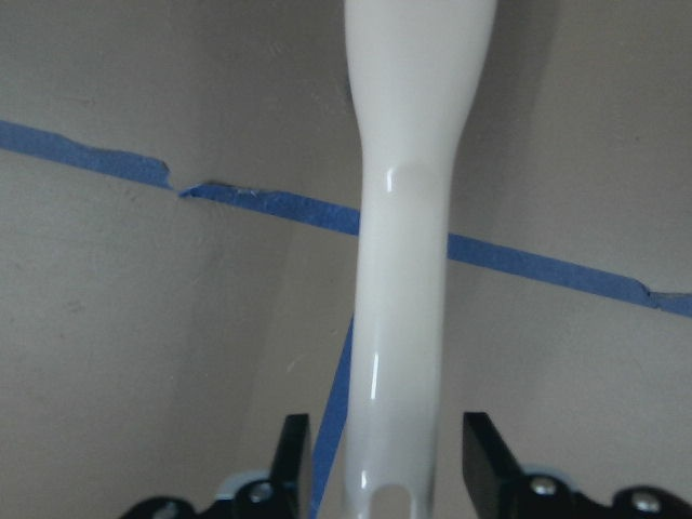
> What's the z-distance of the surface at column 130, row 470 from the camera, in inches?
8.5 inches.
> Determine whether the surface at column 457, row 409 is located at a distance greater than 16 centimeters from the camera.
Yes.
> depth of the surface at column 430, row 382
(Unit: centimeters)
13.3 centimeters.
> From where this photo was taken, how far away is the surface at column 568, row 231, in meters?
0.190 meters.
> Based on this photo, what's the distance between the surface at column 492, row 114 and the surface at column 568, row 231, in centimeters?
5.4 centimeters.
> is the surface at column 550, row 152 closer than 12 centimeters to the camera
No.
